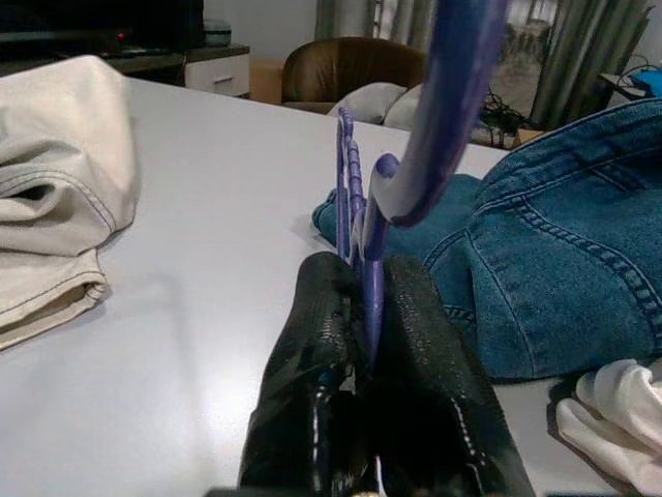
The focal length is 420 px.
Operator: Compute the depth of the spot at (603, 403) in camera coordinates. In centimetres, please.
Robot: around 20 centimeters
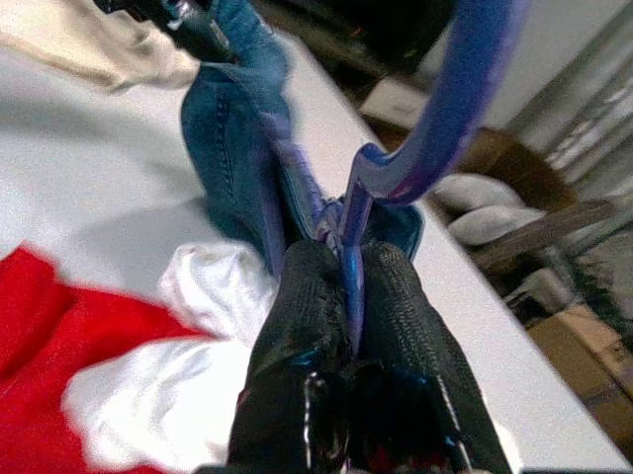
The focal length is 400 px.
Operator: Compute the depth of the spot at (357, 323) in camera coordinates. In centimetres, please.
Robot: around 7 centimeters
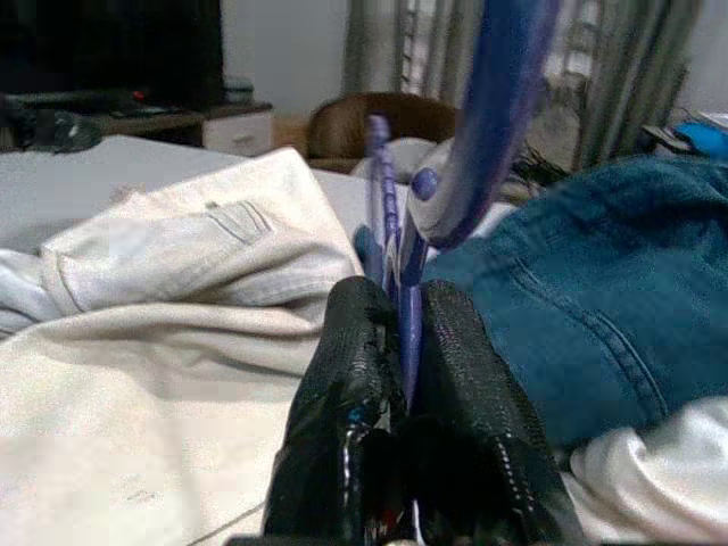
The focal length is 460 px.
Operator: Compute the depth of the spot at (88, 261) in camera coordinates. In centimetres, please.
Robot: around 31 centimeters
